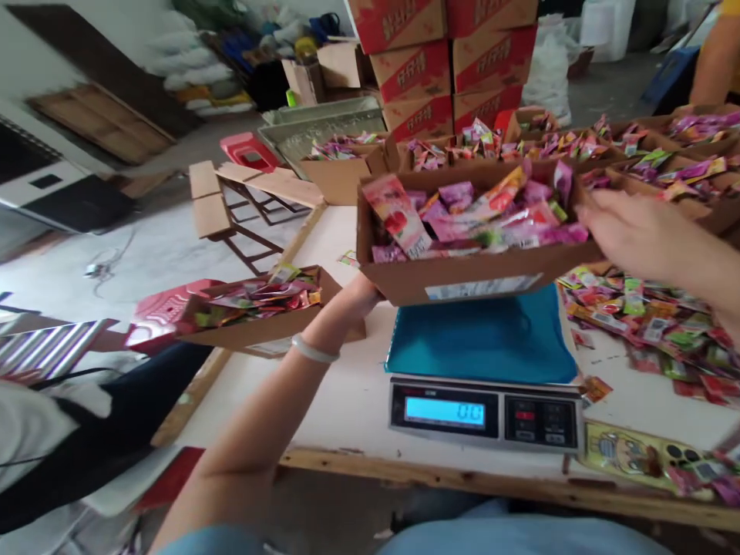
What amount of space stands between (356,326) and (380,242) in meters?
0.33

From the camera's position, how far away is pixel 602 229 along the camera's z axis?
14.5cm

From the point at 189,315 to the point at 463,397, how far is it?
451 mm

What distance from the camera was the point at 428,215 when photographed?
0.748ft

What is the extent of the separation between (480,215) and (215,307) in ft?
1.54

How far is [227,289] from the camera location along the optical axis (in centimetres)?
49.9

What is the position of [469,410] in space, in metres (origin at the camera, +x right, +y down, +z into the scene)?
(0.143, 0.254, 0.333)

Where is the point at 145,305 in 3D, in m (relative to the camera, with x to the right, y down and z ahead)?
(-0.808, 0.137, 1.117)

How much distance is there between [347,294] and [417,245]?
0.11m

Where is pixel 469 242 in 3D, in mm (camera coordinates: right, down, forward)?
(83, -39, 194)

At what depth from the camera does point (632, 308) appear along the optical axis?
367mm

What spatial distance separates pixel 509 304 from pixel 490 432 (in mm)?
253

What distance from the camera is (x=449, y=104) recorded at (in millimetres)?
1563

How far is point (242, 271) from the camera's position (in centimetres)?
188.8

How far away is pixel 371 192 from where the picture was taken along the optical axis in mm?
187

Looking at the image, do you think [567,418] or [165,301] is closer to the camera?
[567,418]

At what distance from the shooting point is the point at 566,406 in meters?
0.28

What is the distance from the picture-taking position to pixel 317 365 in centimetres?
29.7

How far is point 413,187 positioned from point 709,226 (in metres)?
0.47
